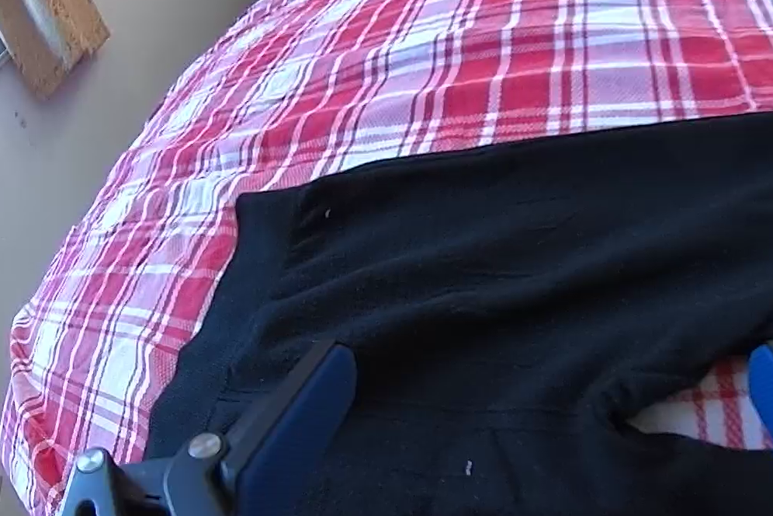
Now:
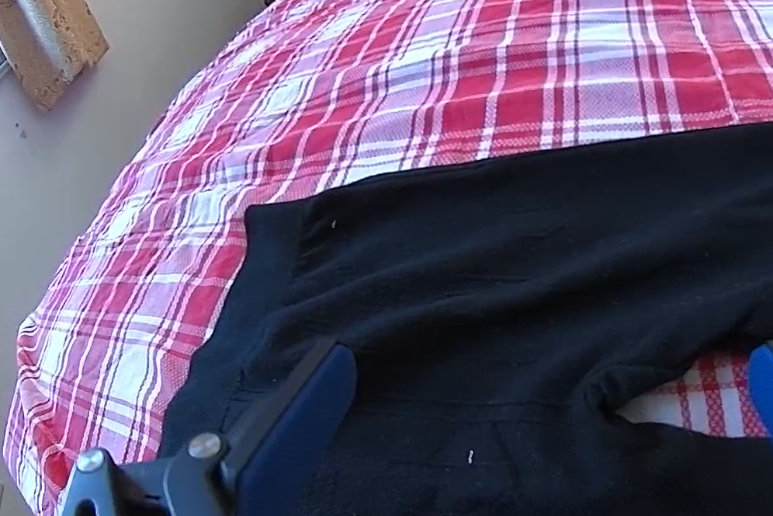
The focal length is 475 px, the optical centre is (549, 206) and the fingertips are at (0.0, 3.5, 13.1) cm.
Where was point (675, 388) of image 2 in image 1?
[691, 396]
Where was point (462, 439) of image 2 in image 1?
[461, 447]
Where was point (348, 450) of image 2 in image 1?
[345, 454]
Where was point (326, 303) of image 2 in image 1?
[318, 297]
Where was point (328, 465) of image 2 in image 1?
[323, 470]
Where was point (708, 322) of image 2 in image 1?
[726, 325]
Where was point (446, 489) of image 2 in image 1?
[442, 501]
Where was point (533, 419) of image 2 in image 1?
[535, 427]
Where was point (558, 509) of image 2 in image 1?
out of view
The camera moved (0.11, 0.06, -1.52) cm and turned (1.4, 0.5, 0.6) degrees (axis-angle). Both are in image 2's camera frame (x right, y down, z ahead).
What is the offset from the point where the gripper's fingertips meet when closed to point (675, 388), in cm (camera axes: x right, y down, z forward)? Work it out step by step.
In image 1: (691, 396)
Lens distortion: noticeable, but triangulation still works here
With the camera's turn undone = (691, 396) rotated by (-1.4, -0.5, -0.6) degrees = (690, 408)
Shift in y = 408 - 388 = 20 px
Pixels from centre = 408 - 206 = 202 px
Depth = (focal length * move down - pixels from centre * move ahead) / shift = (475 * 0.06 - 202 * (-1.52)) / 20 = (28.5 - (-307.04)) / 20 = 335.54 / 20 = 16.8 cm
Right of the camera ~ 4.8 cm
Down from the camera ~ 6.9 cm
Offset = (right, down, depth) - fingertips = (4.8, 6.9, 16.8) - (0.0, 3.5, 13.1) = (4.8, 3.4, 3.7) cm
Would closing now pinch that exact spot? no
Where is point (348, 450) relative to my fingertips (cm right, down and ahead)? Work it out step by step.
In image 1: (345, 454)
Lens distortion: too large to triangulate
Depth ~ 16.3 cm
Right of the camera ~ -8.2 cm
Down from the camera ~ 9.9 cm
Offset = (right, down, depth) - fingertips = (-8.2, 9.9, 16.3) - (0.0, 3.5, 13.1) = (-8.2, 6.4, 3.2) cm
Would closing now pinch that exact spot? no
